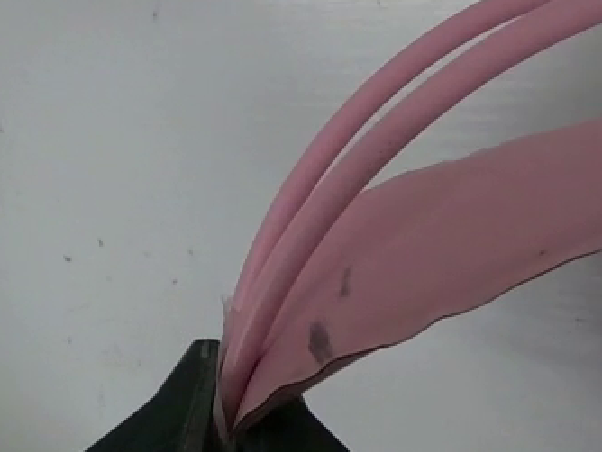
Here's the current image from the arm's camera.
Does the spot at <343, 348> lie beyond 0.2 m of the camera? No
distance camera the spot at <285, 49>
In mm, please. Approximately 259 mm
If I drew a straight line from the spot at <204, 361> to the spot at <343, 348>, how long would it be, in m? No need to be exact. Approximately 0.04 m
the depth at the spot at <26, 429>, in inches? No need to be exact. Approximately 16 in
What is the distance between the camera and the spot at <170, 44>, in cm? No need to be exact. Approximately 28 cm
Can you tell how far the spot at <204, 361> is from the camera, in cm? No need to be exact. Approximately 13 cm
